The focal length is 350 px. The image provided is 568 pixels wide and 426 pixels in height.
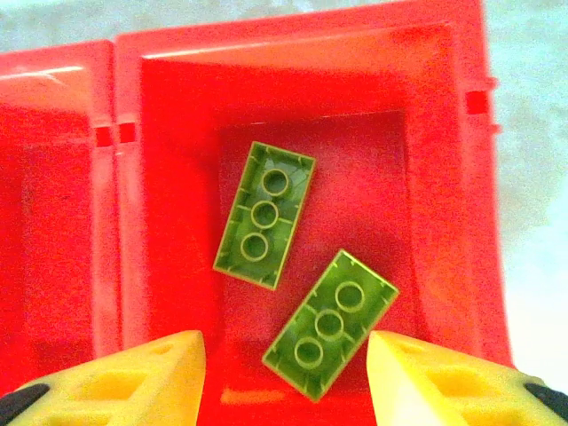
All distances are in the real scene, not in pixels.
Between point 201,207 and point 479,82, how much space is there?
0.119 metres

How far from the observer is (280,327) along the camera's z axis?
183 millimetres

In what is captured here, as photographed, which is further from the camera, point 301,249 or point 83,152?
point 83,152

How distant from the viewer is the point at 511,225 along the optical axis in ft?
0.570

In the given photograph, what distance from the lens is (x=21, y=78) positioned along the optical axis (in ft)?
0.415

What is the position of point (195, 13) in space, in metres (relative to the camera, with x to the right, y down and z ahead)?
(-0.051, -0.117, 0.200)

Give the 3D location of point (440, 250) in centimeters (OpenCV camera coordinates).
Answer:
(5.7, 1.2, 12.8)

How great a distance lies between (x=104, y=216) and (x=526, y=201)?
0.626 feet

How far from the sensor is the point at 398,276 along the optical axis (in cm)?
17.5

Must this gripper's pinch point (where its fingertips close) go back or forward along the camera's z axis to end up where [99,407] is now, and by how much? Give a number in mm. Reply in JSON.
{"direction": "back", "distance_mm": 36}

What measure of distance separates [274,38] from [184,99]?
47mm

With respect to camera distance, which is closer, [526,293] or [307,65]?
[307,65]

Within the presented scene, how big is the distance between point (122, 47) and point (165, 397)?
0.111 meters

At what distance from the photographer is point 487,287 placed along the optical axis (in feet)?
0.332

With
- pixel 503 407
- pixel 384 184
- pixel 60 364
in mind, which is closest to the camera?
pixel 503 407

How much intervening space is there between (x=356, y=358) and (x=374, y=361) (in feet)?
0.309

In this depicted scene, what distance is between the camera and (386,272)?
0.176 meters

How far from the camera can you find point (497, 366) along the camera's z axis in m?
0.071

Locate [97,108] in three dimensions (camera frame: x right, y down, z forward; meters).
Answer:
(-0.065, -0.037, 0.120)

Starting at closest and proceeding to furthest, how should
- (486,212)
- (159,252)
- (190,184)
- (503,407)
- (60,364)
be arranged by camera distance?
(503,407)
(486,212)
(159,252)
(190,184)
(60,364)

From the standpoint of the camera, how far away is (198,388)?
3.44 inches

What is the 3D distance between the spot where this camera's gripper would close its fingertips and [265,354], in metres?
0.073

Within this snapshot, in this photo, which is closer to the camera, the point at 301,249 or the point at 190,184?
the point at 190,184

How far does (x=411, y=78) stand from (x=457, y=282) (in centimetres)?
8.2

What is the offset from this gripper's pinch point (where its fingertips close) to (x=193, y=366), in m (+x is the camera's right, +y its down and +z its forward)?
(-0.022, 0.000, -0.011)

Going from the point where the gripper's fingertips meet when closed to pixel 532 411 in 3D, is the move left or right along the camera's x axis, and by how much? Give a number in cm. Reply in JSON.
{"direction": "right", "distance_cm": 4.0}

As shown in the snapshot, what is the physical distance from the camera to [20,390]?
0.063 m
